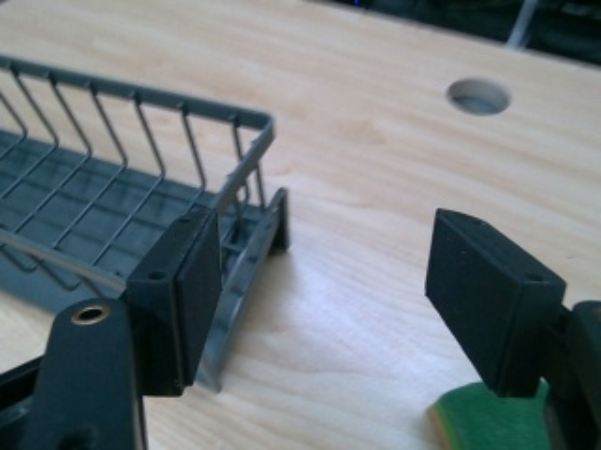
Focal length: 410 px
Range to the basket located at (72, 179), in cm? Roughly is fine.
26 cm.

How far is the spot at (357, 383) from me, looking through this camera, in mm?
About 202 mm.

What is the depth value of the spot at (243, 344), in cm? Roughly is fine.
Roughly 22 cm.

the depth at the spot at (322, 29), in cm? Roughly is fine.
Depth: 41 cm.

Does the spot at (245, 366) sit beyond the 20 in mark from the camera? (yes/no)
no

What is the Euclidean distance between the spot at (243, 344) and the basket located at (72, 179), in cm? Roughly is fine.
Around 16 cm.

